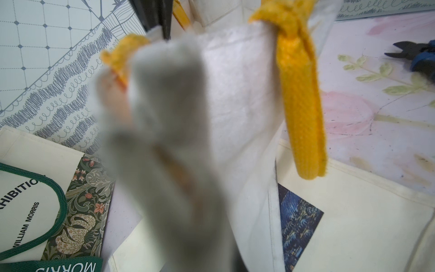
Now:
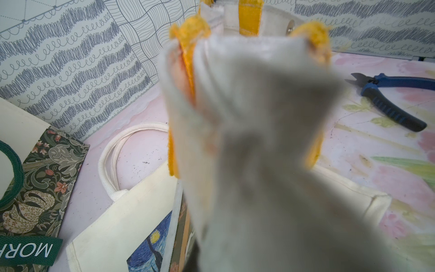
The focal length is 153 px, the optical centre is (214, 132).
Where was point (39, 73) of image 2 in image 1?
[69, 109]
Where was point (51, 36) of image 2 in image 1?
[73, 75]
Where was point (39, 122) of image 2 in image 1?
[75, 152]
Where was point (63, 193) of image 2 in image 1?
[101, 213]
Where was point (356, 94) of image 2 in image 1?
[404, 70]
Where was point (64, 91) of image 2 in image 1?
[92, 119]
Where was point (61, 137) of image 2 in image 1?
[94, 162]
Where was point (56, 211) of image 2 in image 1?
[97, 231]
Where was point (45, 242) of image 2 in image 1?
[90, 262]
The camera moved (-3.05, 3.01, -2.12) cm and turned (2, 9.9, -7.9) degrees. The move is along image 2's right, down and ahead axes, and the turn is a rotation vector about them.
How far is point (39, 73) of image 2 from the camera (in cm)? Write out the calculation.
Match in image 1: (69, 109)
Lens distortion: small
With the camera's turn undone = (69, 109) rotated by (-2, -9.9, 7.9) degrees = (16, 84)
Parallax in x = 16 - 39 = -23 px
Pixels from centre = 16 - 214 = -198 px
Depth = (focal length * move right - pixels from centre * move ahead) / parallax = (153 * (-3.05) - (-198) * (-2.12)) / (-23) = (-466.65 - 419.76) / (-23) = -886.41 / (-23) = 38.5 cm
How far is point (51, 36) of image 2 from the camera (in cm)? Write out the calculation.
Match in image 1: (73, 75)
Lens distortion: small, but non-square pixels can throw off triangulation
Estimated depth ~ 37.0 cm
